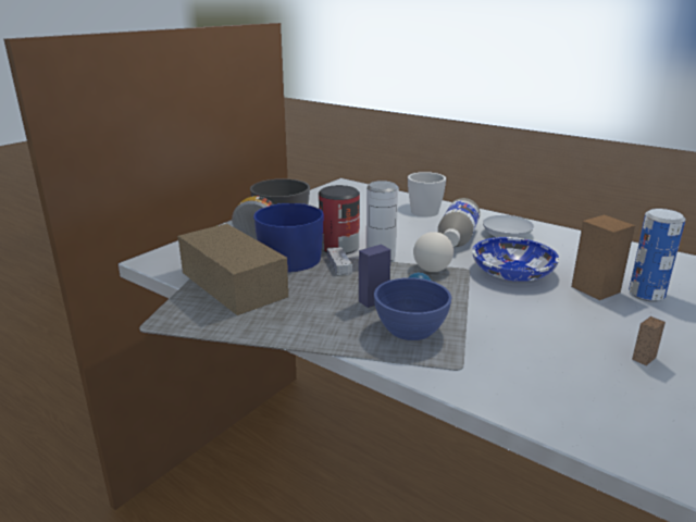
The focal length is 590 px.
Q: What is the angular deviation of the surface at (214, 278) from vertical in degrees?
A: 0°
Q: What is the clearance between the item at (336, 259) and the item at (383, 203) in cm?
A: 3.9 centimetres
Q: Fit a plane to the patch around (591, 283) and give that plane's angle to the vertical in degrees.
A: 0°
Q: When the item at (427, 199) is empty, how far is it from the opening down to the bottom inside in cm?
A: 7.1 centimetres
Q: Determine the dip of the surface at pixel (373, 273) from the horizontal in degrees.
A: 90°
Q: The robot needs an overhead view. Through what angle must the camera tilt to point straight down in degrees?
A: 65°
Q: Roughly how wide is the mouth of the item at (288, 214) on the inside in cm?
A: 11.3 centimetres
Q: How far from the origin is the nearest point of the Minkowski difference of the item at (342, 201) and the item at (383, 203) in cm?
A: 2.6 centimetres
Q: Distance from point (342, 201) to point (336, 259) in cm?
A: 10.2 centimetres
